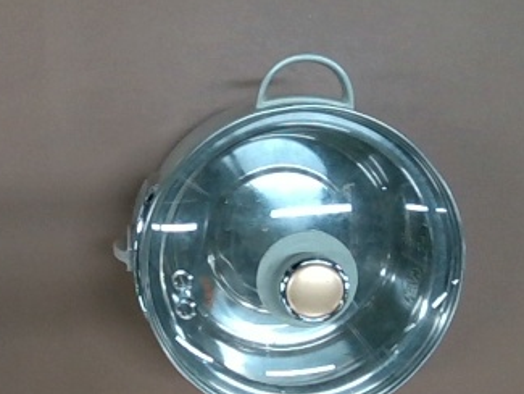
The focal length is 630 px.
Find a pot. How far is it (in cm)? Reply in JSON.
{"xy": [291, 249], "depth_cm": 42.4}
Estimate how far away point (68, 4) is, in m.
0.553
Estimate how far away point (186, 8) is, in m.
0.553
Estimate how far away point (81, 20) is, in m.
0.555
